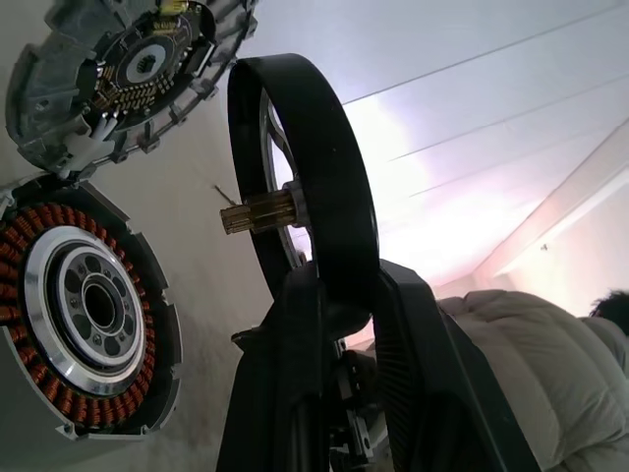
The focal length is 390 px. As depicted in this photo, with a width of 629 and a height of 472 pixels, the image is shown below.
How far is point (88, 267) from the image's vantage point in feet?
0.44

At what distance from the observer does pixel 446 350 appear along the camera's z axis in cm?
6.4

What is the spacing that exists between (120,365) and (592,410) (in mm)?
950

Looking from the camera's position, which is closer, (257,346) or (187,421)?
(257,346)

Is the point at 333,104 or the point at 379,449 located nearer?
the point at 333,104

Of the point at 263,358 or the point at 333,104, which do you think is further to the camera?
the point at 333,104

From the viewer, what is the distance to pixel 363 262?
0.283 ft

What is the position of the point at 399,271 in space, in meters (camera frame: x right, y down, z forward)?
(0.018, 0.008, 0.087)

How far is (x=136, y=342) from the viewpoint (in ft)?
0.48

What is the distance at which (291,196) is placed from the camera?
108mm

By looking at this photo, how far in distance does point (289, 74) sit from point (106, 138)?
78 mm

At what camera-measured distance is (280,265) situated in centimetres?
17.7

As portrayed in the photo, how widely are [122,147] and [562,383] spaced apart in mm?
941

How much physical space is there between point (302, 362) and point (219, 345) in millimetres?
273

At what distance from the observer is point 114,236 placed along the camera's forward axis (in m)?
0.17

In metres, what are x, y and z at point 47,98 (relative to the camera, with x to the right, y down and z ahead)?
(-0.067, -0.035, 0.095)

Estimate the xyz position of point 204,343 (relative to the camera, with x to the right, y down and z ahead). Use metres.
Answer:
(-0.084, 0.079, 0.286)

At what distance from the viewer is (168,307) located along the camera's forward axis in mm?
179

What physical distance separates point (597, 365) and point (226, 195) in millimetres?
857

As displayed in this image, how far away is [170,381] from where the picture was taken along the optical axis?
15.8 cm

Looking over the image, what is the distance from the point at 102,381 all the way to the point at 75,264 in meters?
0.04

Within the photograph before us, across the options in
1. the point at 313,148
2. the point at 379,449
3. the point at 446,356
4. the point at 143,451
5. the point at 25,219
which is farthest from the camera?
the point at 379,449

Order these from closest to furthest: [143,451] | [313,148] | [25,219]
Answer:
[313,148], [25,219], [143,451]
